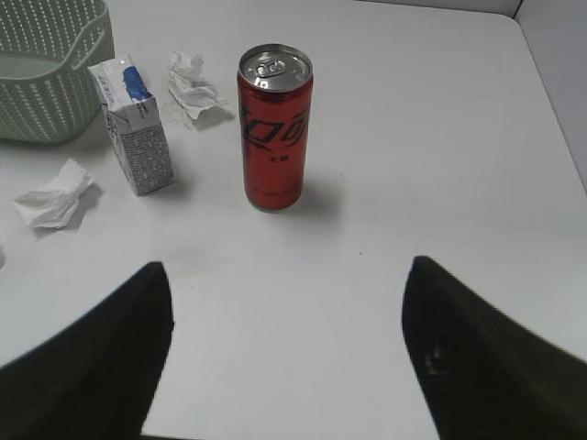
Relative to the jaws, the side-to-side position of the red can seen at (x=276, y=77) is 0.6 centimeters left.
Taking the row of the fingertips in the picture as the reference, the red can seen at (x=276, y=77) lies above it.
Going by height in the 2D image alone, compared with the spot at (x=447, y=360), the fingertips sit higher.
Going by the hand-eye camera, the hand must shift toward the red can up.
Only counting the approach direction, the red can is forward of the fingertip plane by 22.0 centimeters.
